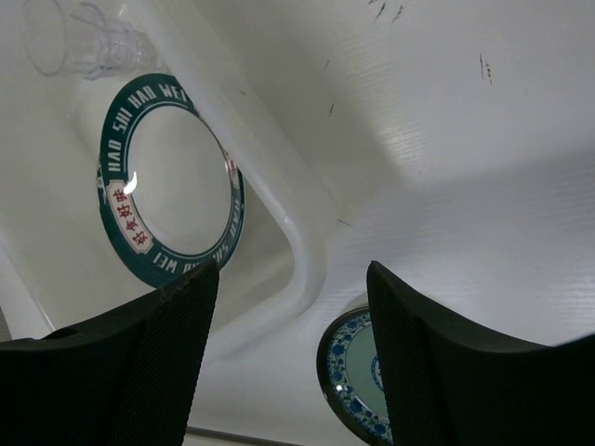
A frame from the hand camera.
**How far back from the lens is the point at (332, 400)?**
0.356 m.

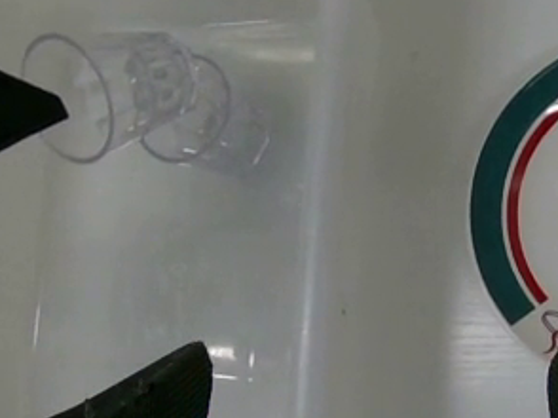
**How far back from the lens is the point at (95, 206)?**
0.548 m.

